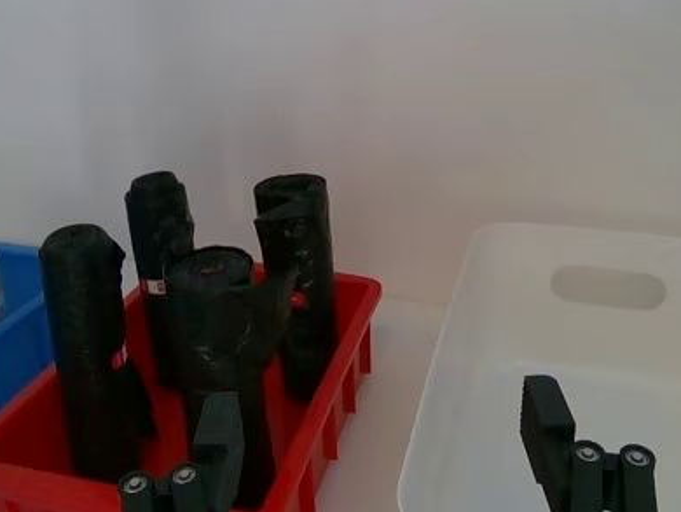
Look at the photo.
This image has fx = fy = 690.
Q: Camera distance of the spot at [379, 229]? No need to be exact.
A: 61cm
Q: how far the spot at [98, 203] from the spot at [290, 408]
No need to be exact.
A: 33cm
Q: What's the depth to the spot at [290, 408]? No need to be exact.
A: 48cm
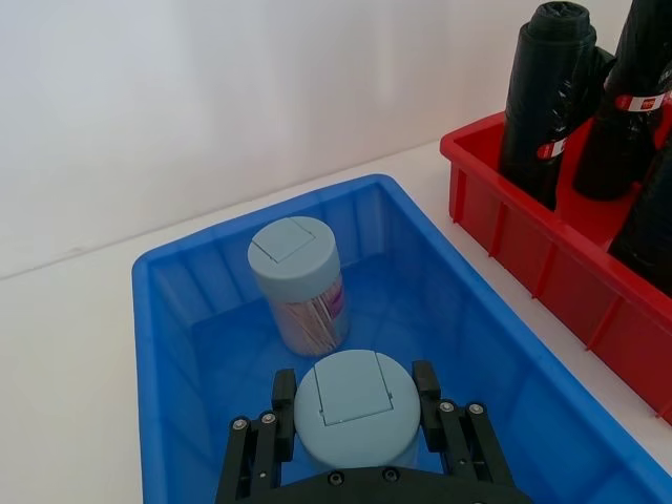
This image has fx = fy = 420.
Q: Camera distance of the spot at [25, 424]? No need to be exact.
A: 26cm
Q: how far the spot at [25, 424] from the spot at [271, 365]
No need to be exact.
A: 16cm
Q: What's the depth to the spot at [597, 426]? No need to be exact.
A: 15cm
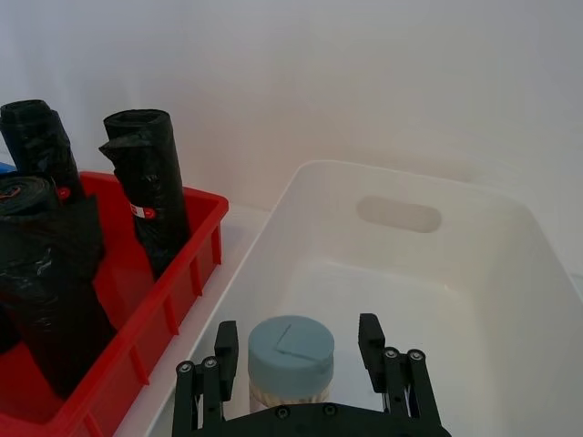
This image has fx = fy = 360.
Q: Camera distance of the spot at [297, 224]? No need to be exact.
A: 33cm
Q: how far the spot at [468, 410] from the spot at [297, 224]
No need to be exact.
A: 20cm
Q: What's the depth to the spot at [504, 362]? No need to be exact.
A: 26cm
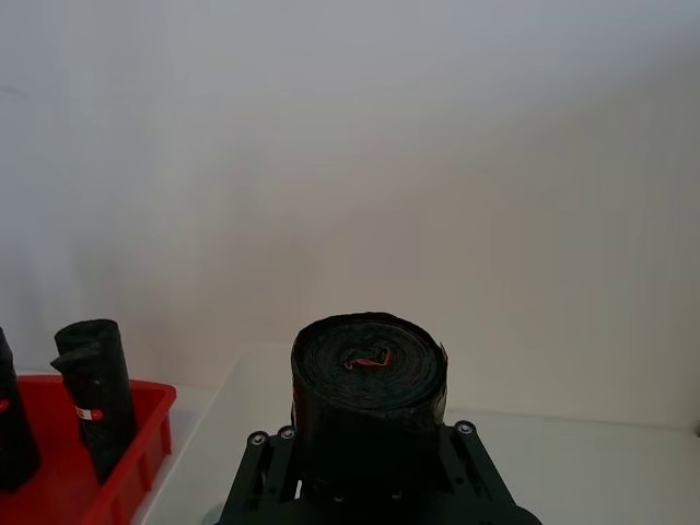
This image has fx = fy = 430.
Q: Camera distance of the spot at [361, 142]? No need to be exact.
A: 42cm
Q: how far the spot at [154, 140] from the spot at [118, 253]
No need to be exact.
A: 14cm
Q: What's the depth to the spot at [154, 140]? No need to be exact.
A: 44cm
